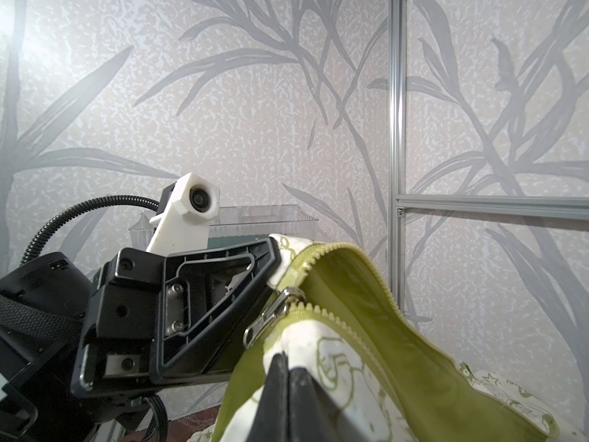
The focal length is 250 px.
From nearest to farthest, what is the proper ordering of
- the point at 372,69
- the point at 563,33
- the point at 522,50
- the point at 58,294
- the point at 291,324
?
1. the point at 291,324
2. the point at 58,294
3. the point at 563,33
4. the point at 522,50
5. the point at 372,69

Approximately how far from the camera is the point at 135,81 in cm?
48.2

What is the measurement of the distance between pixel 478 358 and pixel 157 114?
850 millimetres

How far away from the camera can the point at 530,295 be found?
475 mm

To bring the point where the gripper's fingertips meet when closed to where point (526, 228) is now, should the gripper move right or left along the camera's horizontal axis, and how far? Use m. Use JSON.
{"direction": "right", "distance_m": 0.428}

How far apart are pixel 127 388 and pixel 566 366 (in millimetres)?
644

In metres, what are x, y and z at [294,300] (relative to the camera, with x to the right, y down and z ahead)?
(0.000, 0.032, 0.108)

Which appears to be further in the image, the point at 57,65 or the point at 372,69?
the point at 372,69

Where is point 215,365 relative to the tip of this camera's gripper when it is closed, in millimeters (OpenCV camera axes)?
(-39, 23, 41)

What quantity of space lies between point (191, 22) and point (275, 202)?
0.393 metres

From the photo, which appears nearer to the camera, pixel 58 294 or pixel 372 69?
pixel 58 294

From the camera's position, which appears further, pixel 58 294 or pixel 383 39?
pixel 383 39

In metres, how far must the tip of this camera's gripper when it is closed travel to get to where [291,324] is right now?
0.014

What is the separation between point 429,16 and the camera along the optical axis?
606 millimetres

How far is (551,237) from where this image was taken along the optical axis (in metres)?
0.443

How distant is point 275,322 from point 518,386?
0.652 metres

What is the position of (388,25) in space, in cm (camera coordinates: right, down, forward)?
(24.9, -48.7, 67.7)

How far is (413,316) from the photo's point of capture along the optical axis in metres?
0.722

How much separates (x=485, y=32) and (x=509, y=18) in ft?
0.128

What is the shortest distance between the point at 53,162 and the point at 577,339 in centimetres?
95.3

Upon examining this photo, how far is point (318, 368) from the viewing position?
0.265 feet

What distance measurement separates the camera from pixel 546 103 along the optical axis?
17.11 inches

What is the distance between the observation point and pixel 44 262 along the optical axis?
168 mm

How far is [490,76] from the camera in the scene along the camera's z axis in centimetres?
50.2

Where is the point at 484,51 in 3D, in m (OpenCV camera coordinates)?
(0.374, -0.313, 0.510)

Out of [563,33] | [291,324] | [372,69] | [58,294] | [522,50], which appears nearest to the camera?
[291,324]

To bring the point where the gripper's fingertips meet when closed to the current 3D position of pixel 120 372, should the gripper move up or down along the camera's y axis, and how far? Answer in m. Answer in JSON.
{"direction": "down", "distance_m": 0.020}
